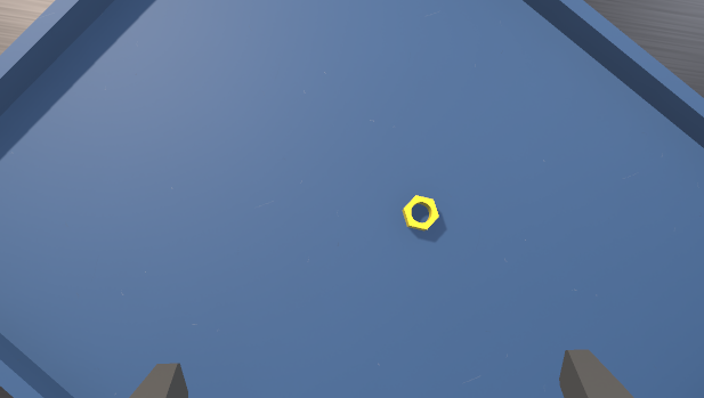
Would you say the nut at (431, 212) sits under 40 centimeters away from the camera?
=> Yes
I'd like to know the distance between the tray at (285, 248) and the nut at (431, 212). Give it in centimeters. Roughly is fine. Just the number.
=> 5
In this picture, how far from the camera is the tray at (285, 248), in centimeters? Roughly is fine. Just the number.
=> 18
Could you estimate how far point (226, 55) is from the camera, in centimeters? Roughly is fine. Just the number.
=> 19
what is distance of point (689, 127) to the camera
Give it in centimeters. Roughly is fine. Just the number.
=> 19
